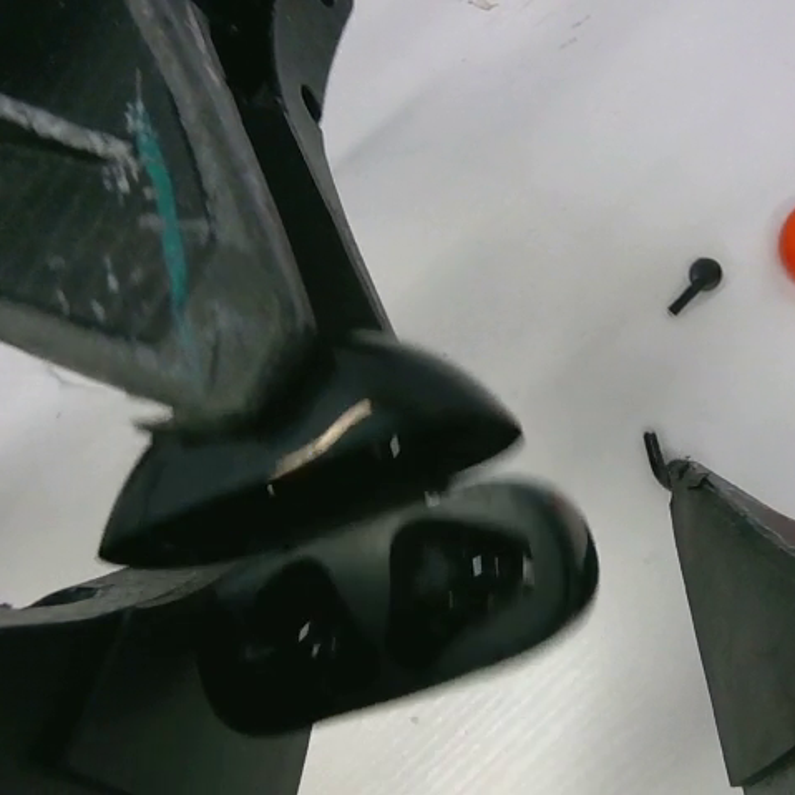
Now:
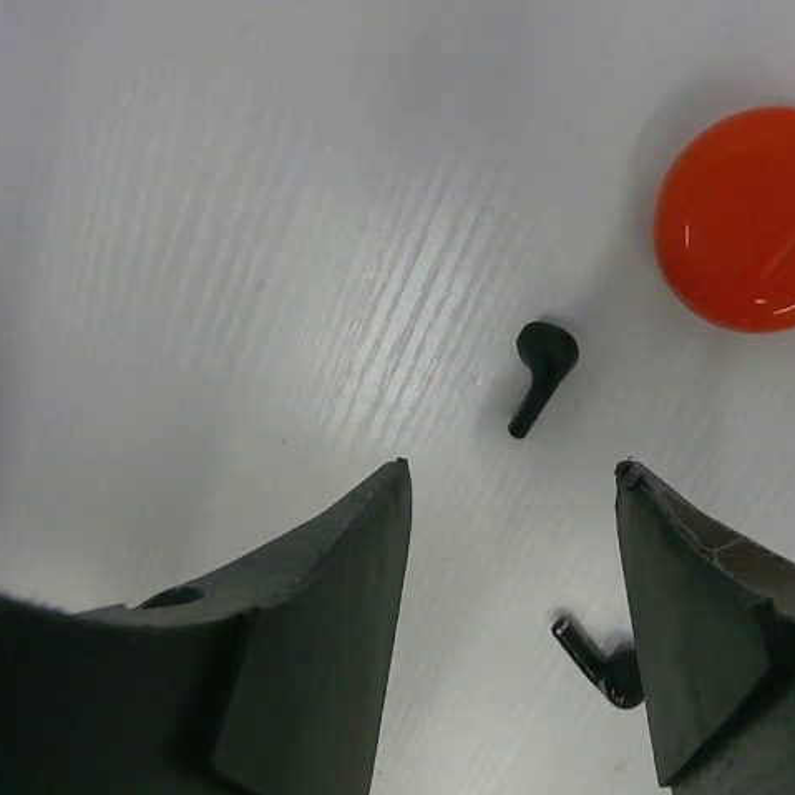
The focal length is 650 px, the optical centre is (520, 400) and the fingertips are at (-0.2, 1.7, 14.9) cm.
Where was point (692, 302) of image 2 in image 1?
[790, 272]
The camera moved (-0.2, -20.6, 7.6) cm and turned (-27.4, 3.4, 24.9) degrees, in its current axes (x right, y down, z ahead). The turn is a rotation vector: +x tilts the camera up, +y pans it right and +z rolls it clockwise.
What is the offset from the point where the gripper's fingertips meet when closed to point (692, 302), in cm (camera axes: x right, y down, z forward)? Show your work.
Same point in image 1: (790, 272)
Lens distortion: small
With the camera's turn undone = (790, 272) rotated by (27.4, -3.4, -24.9) degrees = (640, -237)
Shift in y = -237 - 302 = -539 px
Pixels from centre = -237 - 400 = -637 px
Depth = (focal length * move down - pixels from centre * move ahead) / shift = (650 * (-20.6) - (-637) * 7.6) / (-539) = (-13390 - (-4841.2)) / (-539) = -8548.8 / (-539) = 15.9 cm
Right of the camera = (x - centre x) * depth / focal length = (692 - 520) * 15.9 / 650 = 4.2 cm
Down from the camera = (y - centre y) * depth / focal length = (302 - 400) * 15.9 / 650 = -2.4 cm
From the fingertips = (right, down, depth) - fingertips = (4.2, -2.4, 15.9) - (-0.2, 1.7, 14.9) = (4.4, -4.1, 1.0) cm
Between the fingers? no
